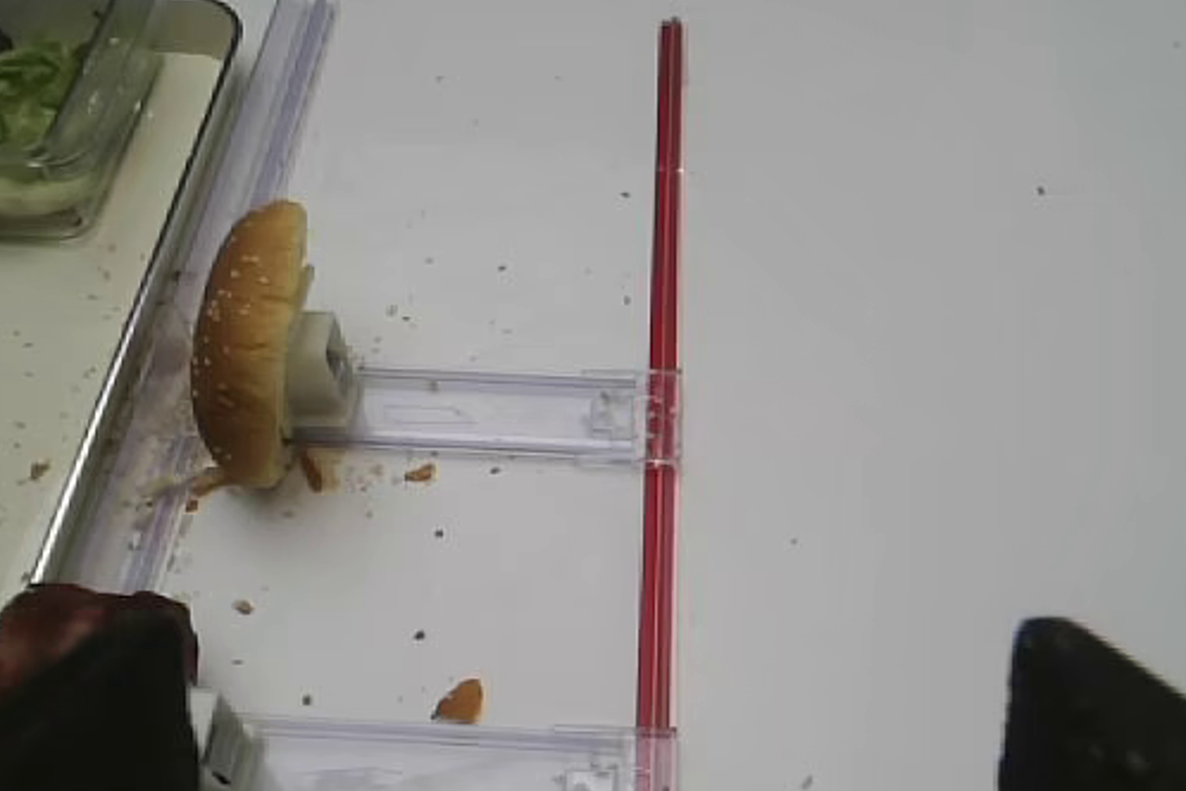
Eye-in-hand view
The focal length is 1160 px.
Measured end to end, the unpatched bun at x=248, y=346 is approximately 8.6 cm.
